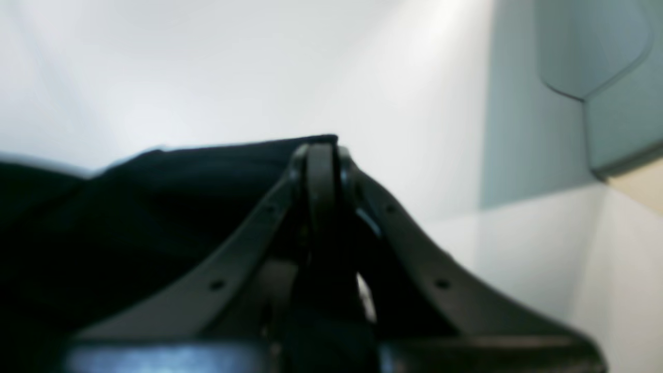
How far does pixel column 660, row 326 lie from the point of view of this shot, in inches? 10.7 inches
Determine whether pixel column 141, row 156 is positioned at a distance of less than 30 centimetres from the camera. yes
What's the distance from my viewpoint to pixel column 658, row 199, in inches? 12.3 inches
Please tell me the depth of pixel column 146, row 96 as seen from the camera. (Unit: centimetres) 24.1 centimetres
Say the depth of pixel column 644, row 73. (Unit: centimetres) 28.3 centimetres
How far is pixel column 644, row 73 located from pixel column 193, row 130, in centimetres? 44.3 centimetres
